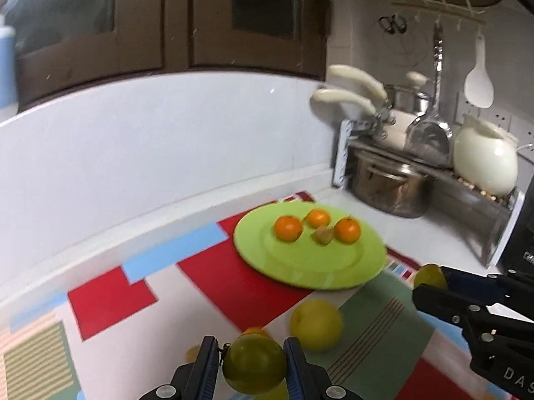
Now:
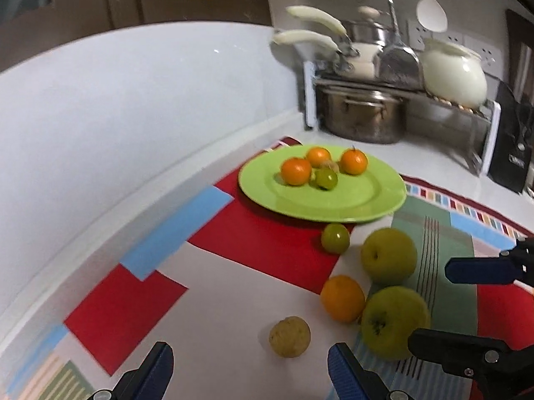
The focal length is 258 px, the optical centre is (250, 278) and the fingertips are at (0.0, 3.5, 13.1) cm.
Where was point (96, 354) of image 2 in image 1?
[80, 323]
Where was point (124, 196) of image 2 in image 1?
[141, 213]
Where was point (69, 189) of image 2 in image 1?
[99, 198]
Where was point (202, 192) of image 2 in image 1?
[205, 226]
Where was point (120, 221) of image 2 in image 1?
[131, 232]
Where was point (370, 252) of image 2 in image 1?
[295, 316]
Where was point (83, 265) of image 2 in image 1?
[95, 257]
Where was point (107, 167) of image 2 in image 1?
[132, 188]
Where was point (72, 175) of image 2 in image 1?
[104, 188]
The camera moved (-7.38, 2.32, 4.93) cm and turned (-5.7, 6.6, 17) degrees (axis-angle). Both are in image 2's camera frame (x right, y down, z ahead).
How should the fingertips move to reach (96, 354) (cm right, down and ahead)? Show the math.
Match in image 1: (80, 323)
Lens distortion: too large to triangulate
Depth by eye ≈ 18.7 cm
Right of the camera ≈ -13.3 cm
Down from the camera ≈ 6.5 cm
Offset = (right, down, depth) - fingertips = (-13.3, 6.5, 18.7) - (0.0, 3.5, 13.1) = (-13.3, 3.0, 5.6) cm
Between the fingers? no
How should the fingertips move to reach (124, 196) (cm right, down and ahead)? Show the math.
Match in image 1: (141, 213)
Lens distortion: large, but it has little effect on this depth
Without the rotation = (141, 213) rotated by (5.7, -6.6, -17) degrees = (81, 223)
Shift in x = 81 - 124 = -43 px
Pixels from centre = 81 - 250 = -169 px
Depth = (focal length · move right - pixels from centre · move ahead) / shift = (258 · (-7.38) - (-169) · 4.93) / (-43) = (-1904.04 - (-833.17)) / (-43) = -1070.87 / (-43) = 24.9 cm
Right of the camera ≈ -13.9 cm
Down from the camera ≈ -9.1 cm
Offset = (right, down, depth) - fingertips = (-13.9, -9.1, 24.9) - (0.0, 3.5, 13.1) = (-13.9, -12.6, 11.8) cm
Between the fingers? no
